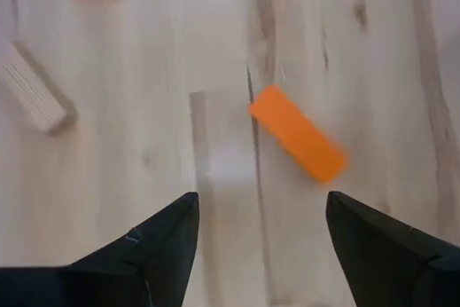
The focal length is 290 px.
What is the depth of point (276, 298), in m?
0.20
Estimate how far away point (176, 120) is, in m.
0.21
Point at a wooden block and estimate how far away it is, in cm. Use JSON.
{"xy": [45, 112], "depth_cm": 21.4}
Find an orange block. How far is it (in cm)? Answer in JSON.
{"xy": [319, 155], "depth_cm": 18.7}
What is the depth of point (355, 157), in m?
0.20
